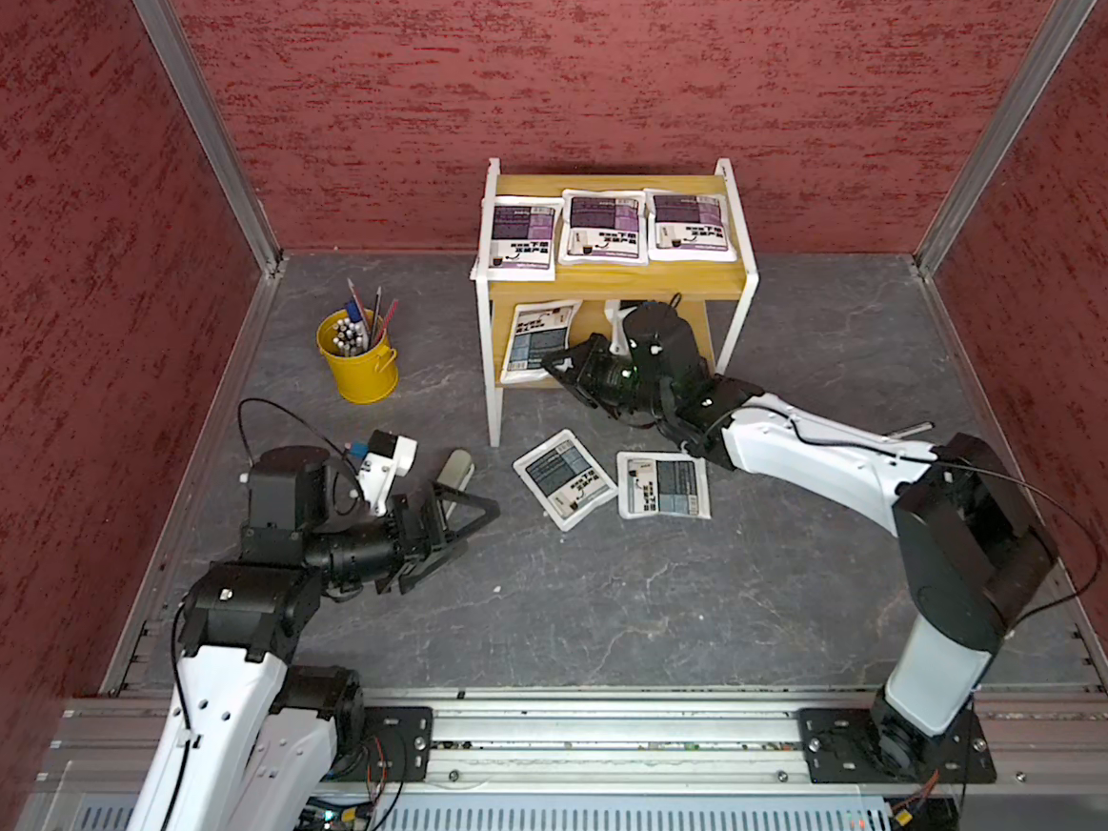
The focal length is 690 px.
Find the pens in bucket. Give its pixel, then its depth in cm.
(351, 334), 90.2 cm
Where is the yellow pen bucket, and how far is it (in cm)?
(372, 375), 99.7 cm
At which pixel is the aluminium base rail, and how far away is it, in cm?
(482, 747), 76.6 cm
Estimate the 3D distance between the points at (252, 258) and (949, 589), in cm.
116.2
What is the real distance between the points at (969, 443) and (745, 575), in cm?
44.6
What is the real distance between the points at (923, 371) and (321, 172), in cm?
102.1
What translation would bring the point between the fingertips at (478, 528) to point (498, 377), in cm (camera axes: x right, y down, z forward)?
0.4, -14.1, 15.7
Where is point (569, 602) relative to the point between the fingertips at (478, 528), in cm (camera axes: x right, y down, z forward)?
9.2, 13.8, 15.2
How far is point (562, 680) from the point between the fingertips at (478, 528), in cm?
24.1
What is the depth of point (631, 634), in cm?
83.1
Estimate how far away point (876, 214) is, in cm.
120.5
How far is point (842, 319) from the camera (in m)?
1.155
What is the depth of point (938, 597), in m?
0.492
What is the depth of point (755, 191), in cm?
116.7
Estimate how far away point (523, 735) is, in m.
0.768
